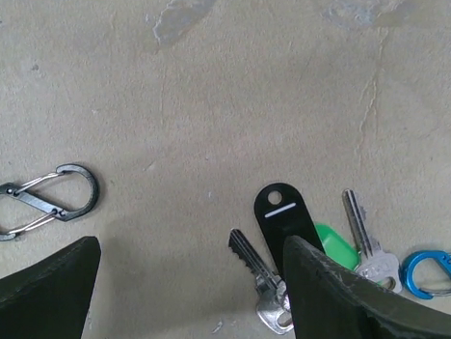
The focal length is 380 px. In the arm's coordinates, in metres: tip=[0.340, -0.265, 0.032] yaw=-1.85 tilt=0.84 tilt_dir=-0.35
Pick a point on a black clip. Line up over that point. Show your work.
Black clip: pixel (12, 190)
Where the gripper would land: (189, 239)
Offset right in the picture: about -0.073 m
Offset up in the picture: about 0.021 m
Picture right, in the arm's axes = (cos(yaw), sin(yaw)) = (cos(-1.85), sin(-1.85)) = (-0.276, -0.961)
Picture up, in the arm's axes = (-sin(yaw), cos(yaw)) = (0.961, -0.276)
Move = offset right * picture right + offset up * picture up = -0.073 * (-0.276, -0.961) + 0.021 * (0.961, -0.276) = (0.040, 0.064) m
New position = tip + move = (0.340, -0.265) + (0.040, 0.064) = (0.380, -0.201) m
Length of the move = sqrt(0.040^2 + 0.064^2) = 0.075 m
Lined up before the move (within 0.02 m)? 0.075 >= 0.02, so no
